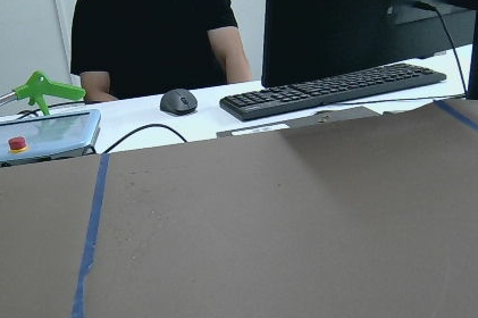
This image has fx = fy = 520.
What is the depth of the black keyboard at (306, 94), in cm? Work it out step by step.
Real size ≈ 43.8 cm
Opposite edges: (228, 110), (432, 70)
Size in the image = √((432 − 228)² + (110 − 70)²) = 208 px
Distance = focal length × real size / size in the image = 520 × 43.8 / 208 = 109.5 cm
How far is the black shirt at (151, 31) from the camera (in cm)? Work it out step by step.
Real size ≈ 48.6 cm
Opposite edges: (71, 38), (236, 24)
Size in the image = √((236 − 71)² + (38 − 24)²) = 166 px
Distance = focal length × real size / size in the image = 520 × 48.6 / 166 = 152.2 cm
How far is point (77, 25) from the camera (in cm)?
154.0
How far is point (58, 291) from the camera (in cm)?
38.2
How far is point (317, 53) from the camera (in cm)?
66.8
